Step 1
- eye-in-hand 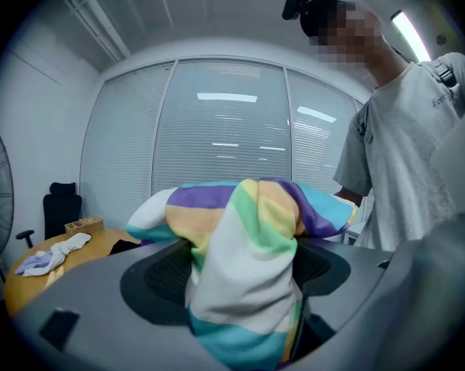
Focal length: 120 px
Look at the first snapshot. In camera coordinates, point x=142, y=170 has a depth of 778 mm.
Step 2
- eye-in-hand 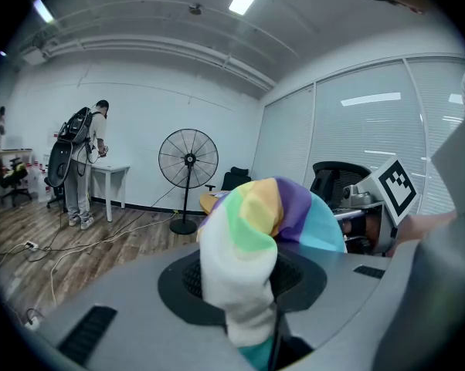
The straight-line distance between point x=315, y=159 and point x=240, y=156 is 1399 mm.
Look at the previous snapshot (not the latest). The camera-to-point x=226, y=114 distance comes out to 805 mm.
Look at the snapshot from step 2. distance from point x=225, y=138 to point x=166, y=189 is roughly 1375 mm
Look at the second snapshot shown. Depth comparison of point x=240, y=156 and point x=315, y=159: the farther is point x=240, y=156.
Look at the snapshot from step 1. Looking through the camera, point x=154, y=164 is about 785 mm away.
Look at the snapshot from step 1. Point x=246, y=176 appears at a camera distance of 823 mm.
